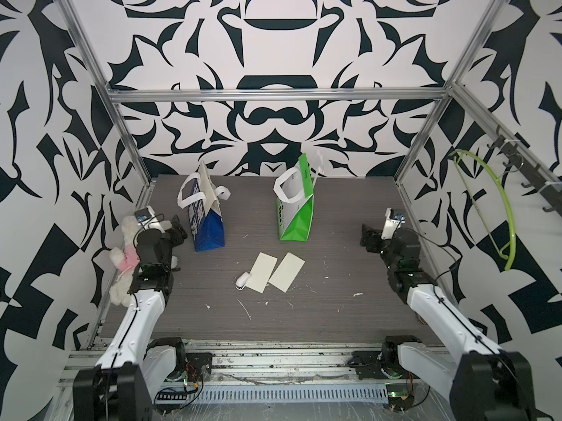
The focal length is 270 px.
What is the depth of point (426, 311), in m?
0.55
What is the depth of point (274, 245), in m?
1.01
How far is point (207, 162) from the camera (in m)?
1.20
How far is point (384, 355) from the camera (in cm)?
68.6
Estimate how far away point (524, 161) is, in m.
0.65
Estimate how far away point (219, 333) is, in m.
0.82
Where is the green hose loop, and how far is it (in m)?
(501, 253), 0.710 m
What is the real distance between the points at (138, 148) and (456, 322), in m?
1.19
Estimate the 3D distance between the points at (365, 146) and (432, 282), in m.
0.70
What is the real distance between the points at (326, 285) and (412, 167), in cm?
68.6
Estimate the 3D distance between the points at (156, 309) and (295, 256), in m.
0.55
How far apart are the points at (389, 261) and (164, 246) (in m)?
0.57
